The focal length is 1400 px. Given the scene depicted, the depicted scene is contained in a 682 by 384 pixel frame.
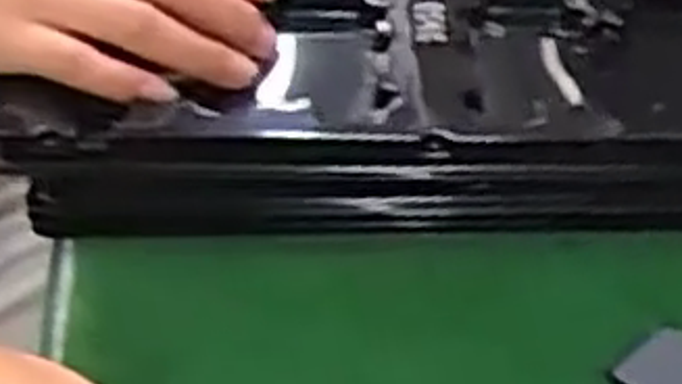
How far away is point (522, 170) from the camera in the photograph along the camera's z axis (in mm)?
460

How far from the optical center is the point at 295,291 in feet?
1.48

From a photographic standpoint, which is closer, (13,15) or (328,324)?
(328,324)

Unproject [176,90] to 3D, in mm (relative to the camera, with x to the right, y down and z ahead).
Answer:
(-56, -34, 488)

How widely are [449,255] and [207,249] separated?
8.0 cm

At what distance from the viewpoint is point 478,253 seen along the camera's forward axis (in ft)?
1.52

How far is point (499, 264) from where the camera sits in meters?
0.46

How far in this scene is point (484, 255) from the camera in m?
0.46

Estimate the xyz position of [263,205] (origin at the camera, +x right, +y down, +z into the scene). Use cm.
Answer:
(-2.5, 0.5, 46.6)

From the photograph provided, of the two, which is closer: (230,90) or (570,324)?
(570,324)

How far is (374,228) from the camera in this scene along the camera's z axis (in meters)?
0.47

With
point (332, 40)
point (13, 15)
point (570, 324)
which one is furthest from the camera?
point (332, 40)

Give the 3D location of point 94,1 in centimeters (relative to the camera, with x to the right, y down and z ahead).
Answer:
(-8.2, -6.4, 48.7)

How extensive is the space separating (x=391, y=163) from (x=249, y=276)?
59 mm

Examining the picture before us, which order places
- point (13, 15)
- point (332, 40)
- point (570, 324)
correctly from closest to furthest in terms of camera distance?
point (570, 324)
point (13, 15)
point (332, 40)

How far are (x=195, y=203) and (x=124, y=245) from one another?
28 mm

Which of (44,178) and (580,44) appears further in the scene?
(580,44)

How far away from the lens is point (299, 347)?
0.43 meters

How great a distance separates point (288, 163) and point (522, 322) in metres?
0.09

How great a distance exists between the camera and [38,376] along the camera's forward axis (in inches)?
13.28

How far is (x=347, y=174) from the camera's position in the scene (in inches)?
18.25

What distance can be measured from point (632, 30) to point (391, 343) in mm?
170

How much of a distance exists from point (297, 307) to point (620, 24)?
0.556 ft
